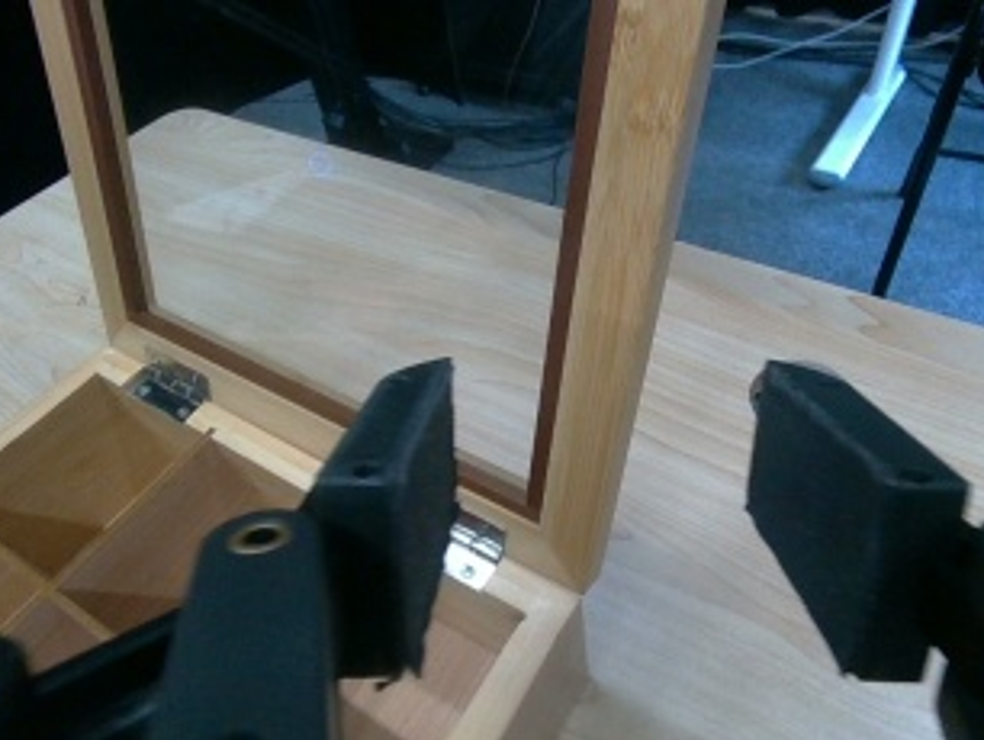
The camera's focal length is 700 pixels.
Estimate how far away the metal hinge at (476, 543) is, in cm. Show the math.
Actual span: about 1.9 cm
Edges: (458, 581), (487, 523)
Apparent span = sqrt((487 - 458)^2 + (581 - 523)^2) = 65 px
Depth = focal length * actual span / apparent span = 700 * 1.9 / 65 = 20.5 cm
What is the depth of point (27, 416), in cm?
26.9
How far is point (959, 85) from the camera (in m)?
0.926
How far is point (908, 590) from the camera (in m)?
0.074
